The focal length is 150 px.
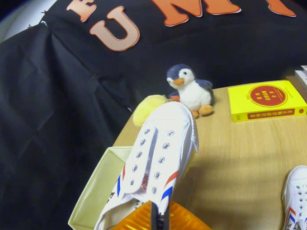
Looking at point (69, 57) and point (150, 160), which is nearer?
point (150, 160)

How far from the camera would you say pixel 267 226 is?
135mm

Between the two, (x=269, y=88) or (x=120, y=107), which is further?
(x=120, y=107)

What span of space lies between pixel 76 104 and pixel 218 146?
1.01m

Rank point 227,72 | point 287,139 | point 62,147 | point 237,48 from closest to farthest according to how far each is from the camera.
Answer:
point 287,139
point 237,48
point 227,72
point 62,147

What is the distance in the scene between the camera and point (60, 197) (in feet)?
2.38

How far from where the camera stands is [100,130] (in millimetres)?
1105

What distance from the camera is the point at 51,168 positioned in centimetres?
76.2

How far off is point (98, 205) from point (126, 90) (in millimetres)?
909

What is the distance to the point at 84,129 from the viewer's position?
42.14 inches

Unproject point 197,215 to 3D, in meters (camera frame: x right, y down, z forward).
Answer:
(0.098, 0.253, 0.247)

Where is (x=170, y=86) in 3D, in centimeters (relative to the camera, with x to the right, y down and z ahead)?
(9.6, -19.5, 85.8)

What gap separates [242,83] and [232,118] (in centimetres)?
33.0

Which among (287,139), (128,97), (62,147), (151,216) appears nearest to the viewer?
(151,216)

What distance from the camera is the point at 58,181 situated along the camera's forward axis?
0.77 m

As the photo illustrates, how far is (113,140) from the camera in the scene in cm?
114.2

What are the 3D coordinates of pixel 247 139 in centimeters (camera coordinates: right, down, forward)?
(26.2, 6.6, 35.0)

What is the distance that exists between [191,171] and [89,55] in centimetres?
103.8

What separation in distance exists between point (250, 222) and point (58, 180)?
1.08 m

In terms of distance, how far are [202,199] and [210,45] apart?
2.201 feet

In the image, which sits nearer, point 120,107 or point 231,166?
point 231,166

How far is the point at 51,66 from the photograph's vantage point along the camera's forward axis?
2.811 ft

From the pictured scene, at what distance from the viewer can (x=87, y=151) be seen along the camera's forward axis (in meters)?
1.05
